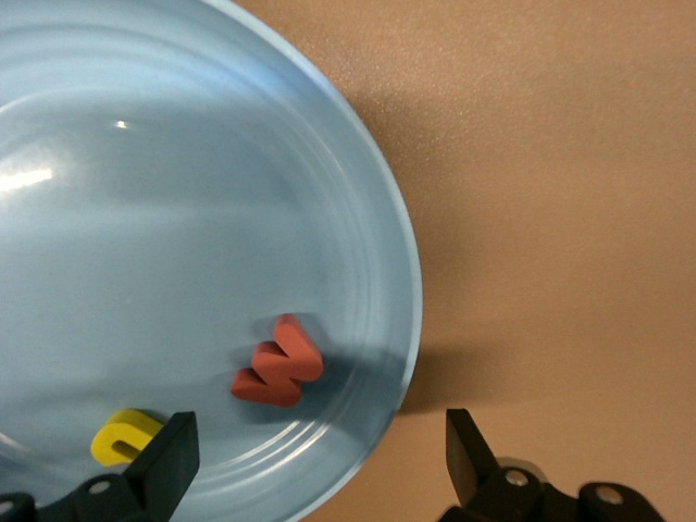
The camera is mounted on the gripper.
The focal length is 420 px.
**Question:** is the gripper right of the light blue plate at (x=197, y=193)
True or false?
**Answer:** true

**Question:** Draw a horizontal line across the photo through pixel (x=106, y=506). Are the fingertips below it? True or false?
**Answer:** false

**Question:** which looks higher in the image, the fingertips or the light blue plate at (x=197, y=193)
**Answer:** the light blue plate at (x=197, y=193)

